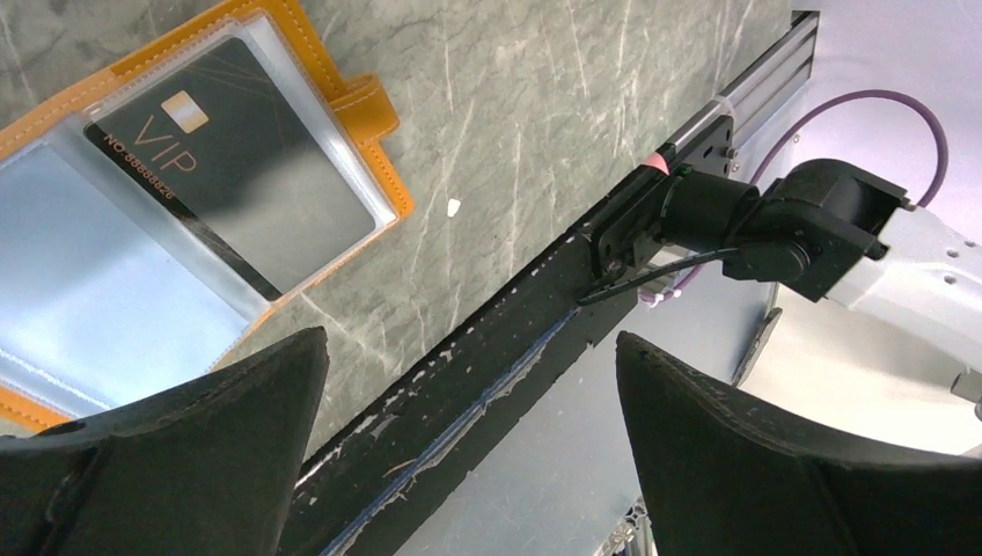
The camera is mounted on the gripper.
For my lab report, what is the width of the black VIP credit card @ (206, 138)? Reply in plain English. Answer: I'd say 0.054 metres.
length the black VIP credit card @ (206, 138) please
Reply in plain English. Answer: 0.087 metres.
How far off is the black VIP credit card @ (206, 138) from whoever took this picture? Reply in plain English. Answer: Approximately 0.162 metres.
